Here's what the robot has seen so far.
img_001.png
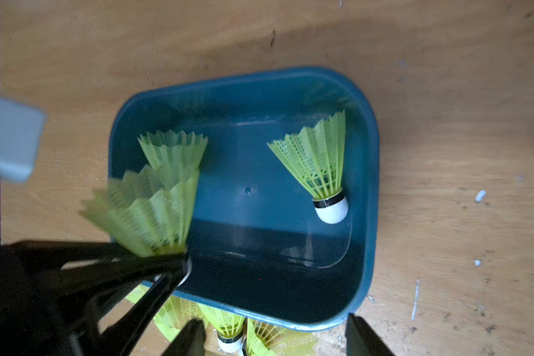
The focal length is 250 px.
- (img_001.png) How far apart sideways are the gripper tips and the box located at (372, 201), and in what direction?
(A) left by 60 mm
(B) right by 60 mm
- B
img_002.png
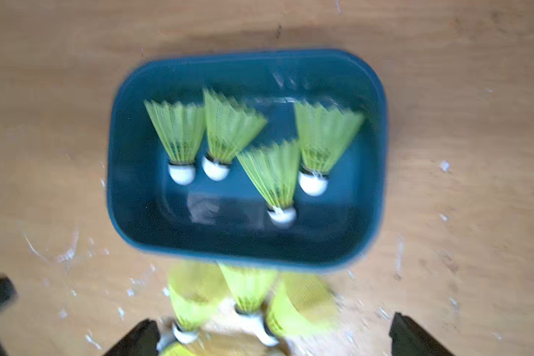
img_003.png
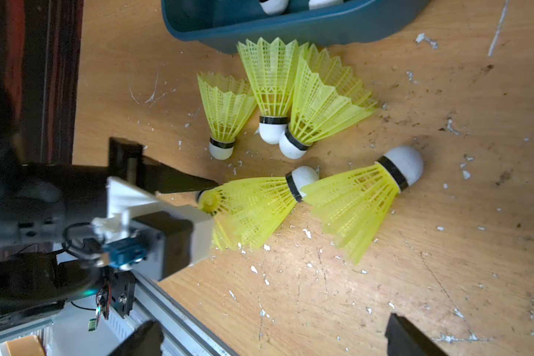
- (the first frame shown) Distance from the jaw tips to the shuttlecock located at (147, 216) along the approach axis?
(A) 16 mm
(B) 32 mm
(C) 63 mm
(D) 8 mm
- C
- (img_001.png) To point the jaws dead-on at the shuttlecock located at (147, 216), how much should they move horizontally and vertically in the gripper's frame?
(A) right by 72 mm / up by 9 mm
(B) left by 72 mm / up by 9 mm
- B
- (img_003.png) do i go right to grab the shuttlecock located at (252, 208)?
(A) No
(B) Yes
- A
